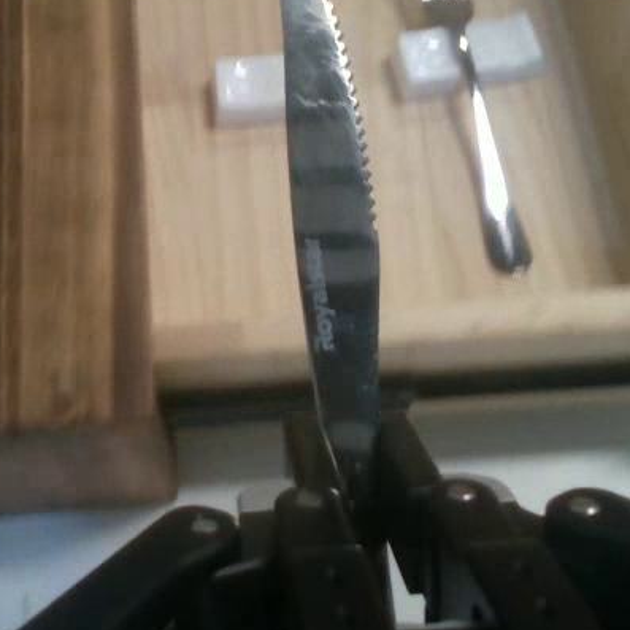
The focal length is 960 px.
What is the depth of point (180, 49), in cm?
54.5
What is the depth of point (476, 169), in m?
0.51
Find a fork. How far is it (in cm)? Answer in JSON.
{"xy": [448, 0], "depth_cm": 52.3}
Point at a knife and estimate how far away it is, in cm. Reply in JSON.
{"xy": [330, 191], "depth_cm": 16.2}
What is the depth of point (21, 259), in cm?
37.5
